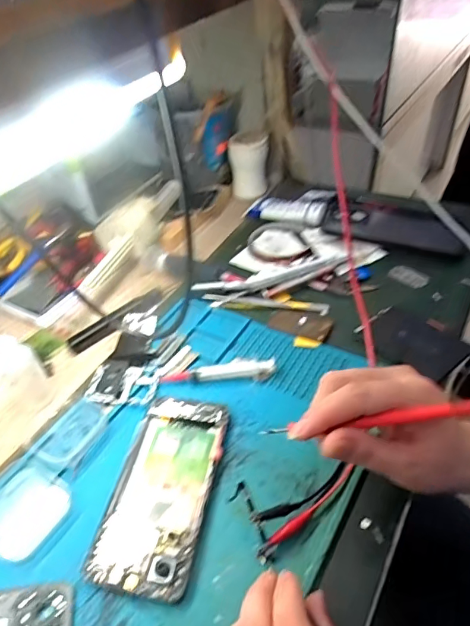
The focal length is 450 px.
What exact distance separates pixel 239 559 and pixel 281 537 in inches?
1.28

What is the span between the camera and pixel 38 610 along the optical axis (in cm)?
27.5

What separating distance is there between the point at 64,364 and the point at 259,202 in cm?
34.6

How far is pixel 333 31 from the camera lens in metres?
1.108

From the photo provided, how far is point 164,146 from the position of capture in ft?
2.145

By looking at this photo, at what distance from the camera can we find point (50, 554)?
302 mm

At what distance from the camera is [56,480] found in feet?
1.123

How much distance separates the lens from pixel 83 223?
634mm

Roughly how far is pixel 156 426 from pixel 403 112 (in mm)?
1152

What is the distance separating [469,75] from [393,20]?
928 millimetres

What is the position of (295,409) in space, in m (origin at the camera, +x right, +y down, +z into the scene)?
(0.051, 0.087, 0.394)

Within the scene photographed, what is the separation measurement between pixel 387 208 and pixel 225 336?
0.278 meters

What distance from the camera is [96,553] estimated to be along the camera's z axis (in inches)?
11.85

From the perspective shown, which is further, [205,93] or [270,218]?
[205,93]

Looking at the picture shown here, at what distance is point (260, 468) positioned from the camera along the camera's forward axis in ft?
1.150

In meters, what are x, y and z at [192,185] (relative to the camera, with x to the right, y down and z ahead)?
(-0.066, -0.185, 0.675)

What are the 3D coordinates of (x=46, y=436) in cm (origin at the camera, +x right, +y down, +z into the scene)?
(-16.6, 11.0, 37.7)

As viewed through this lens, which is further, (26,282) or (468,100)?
(468,100)

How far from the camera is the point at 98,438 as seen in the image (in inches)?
14.83

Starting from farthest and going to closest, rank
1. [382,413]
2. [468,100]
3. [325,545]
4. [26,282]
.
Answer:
[468,100]
[26,282]
[325,545]
[382,413]

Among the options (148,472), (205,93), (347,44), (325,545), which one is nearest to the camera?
(325,545)

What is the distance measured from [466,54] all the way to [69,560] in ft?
6.601

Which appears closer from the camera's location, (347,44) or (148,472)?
(148,472)
